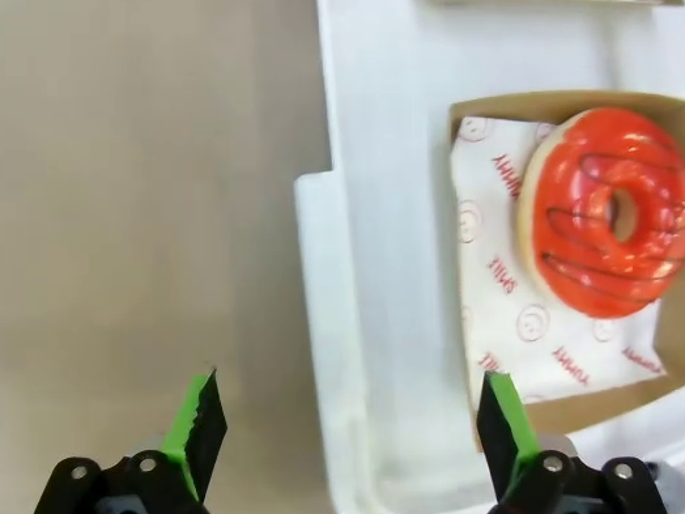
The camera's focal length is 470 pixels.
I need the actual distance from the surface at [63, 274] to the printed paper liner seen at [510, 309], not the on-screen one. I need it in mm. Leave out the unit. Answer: 209
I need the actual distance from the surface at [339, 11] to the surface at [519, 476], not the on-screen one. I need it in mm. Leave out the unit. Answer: 182
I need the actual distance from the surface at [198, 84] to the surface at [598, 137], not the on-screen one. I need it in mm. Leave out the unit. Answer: 171
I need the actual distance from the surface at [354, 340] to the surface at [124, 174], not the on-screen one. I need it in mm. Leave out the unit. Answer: 124
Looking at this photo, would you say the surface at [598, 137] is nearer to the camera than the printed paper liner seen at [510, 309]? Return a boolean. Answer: true
